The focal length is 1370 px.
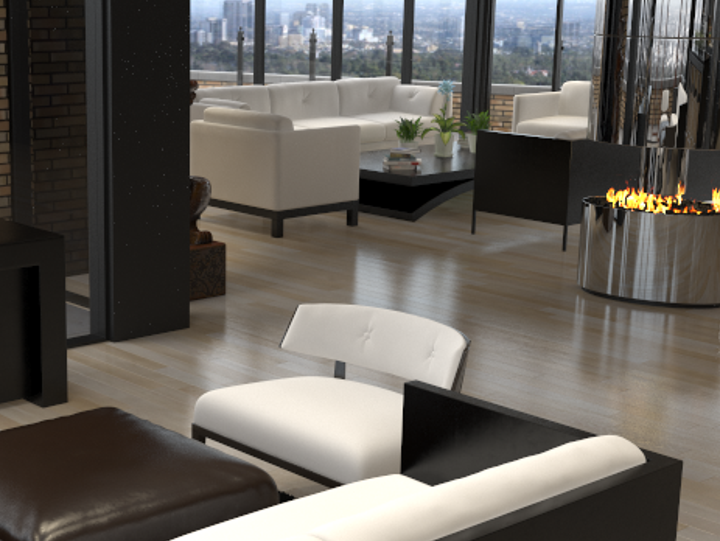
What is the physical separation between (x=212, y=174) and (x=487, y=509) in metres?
7.51

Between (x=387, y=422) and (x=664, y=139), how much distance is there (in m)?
3.95

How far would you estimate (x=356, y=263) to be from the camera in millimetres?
8922

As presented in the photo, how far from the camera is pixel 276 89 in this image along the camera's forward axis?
12316 mm

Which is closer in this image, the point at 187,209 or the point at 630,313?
the point at 187,209

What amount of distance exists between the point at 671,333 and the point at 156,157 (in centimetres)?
283

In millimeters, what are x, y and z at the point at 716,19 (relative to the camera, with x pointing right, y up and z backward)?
(1868, 1329, -7603)

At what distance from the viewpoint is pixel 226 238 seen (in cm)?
963

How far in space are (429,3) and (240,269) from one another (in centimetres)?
623

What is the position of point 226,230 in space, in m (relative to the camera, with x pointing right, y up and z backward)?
(-0.97, 0.29, -9.93)

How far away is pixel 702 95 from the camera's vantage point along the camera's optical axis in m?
7.69

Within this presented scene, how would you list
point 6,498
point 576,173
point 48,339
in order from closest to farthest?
1. point 6,498
2. point 48,339
3. point 576,173

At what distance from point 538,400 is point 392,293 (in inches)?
82.6

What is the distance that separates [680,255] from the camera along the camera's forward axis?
7877 millimetres

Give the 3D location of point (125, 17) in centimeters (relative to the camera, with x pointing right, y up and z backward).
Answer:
(-113, 122, -655)

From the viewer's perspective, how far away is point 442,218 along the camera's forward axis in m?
10.7

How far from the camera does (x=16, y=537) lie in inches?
134

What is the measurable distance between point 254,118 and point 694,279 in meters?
3.40

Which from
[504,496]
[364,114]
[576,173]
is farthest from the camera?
[364,114]

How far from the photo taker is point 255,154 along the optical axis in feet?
31.9

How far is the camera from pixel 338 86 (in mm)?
12869

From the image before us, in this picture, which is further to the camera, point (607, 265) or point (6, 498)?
point (607, 265)

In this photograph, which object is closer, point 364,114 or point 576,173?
point 576,173
